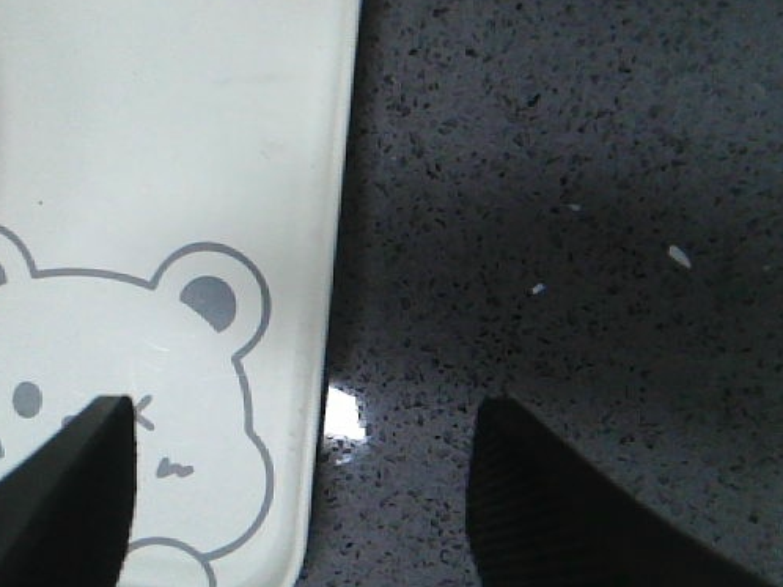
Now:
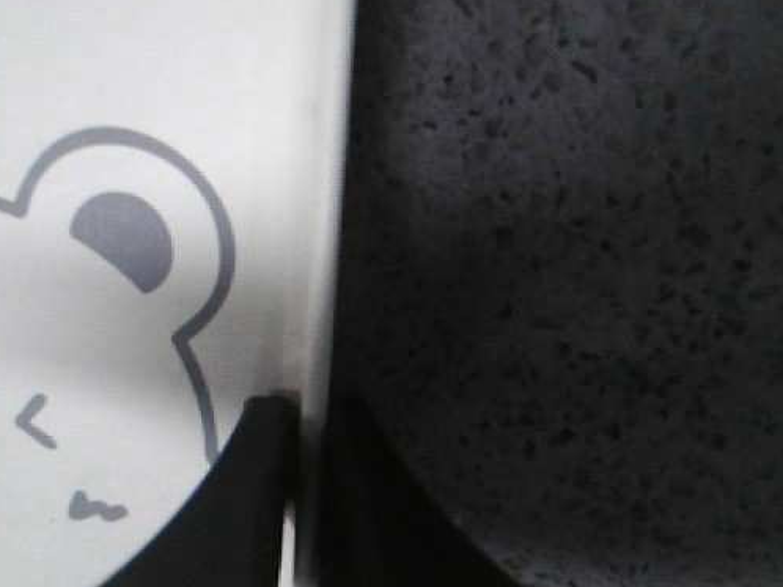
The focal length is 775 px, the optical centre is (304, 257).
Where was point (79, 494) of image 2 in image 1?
[164, 460]
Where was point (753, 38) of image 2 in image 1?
[511, 210]
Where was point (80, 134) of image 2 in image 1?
[191, 246]
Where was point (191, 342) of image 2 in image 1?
[242, 360]
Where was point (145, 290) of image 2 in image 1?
[218, 330]
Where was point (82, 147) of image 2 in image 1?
[191, 252]
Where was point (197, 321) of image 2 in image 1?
[246, 348]
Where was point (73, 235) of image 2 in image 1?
[181, 300]
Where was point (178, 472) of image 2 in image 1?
[227, 441]
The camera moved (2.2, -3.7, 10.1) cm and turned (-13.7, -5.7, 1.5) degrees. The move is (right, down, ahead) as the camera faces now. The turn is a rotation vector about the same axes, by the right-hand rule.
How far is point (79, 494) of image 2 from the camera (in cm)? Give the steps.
Match in image 1: (164, 460)
Lens distortion: small
Corrected for the turn = (164, 460) rotated by (13.7, 5.7, -1.5) degrees = (249, 271)
Parallax in y = 271 - 494 = -223 px
Pixels from centre = 271 - 257 = 14 px
Depth = (focal length × move down - pixels from centre × move ahead) / parallax = (775 × (-3.7) - 14 × 10.1) / (-223) = (-2867.5 - 141.4) / (-223) = -3008.9 / (-223) = 13.5 cm
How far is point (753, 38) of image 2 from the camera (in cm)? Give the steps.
Match in image 1: (511, 210)
Lens distortion: small
Corrected for the turn = (511, 210) rotated by (13.7, 5.7, -1.5) degrees = (604, 5)
Parallax in x = 604 - 753 = -149 px
Pixels from centre = 604 - 304 = 300 px
Depth = (focal length × move right - pixels from centre × move ahead) / parallax = (775 × 2.2 - 300 × 10.1) / (-149) = (1705 - 3030) / (-149) = -1325 / (-149) = 8.9 cm
